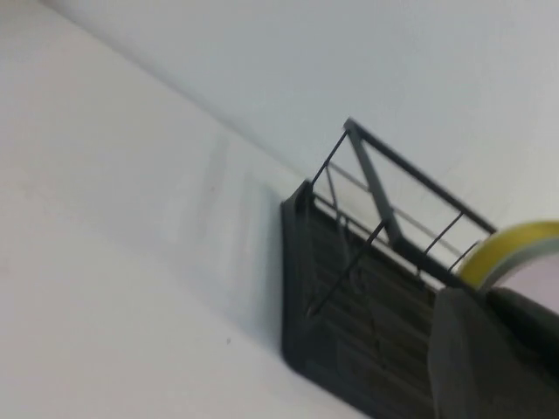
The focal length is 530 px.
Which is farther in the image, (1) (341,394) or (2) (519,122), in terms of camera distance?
(2) (519,122)

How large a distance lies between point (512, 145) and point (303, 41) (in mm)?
313

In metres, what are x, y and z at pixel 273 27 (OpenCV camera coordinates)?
(-0.009, -0.230, 0.654)

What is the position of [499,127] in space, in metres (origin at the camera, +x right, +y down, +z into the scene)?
(0.287, -0.115, 0.708)

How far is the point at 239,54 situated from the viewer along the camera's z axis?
2.195ft

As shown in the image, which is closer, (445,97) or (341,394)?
(341,394)

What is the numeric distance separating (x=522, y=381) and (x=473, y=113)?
67.7 cm

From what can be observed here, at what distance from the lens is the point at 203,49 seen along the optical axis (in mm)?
667

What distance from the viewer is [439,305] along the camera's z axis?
11.0cm

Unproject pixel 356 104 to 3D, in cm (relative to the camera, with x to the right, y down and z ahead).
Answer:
(9.8, -14.5, 69.5)

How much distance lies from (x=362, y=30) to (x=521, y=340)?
61.7 centimetres

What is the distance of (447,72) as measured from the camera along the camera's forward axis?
67.6 centimetres

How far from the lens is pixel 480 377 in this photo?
3.07 inches

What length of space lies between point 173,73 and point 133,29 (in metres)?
0.069

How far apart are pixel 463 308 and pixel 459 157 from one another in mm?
665

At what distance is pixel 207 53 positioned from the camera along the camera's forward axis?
0.669 metres

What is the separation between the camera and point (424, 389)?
43.7cm

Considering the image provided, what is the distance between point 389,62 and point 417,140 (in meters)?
0.114

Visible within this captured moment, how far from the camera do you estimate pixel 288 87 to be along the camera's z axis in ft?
2.254

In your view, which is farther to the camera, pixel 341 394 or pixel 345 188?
pixel 345 188

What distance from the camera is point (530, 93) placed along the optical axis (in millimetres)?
687
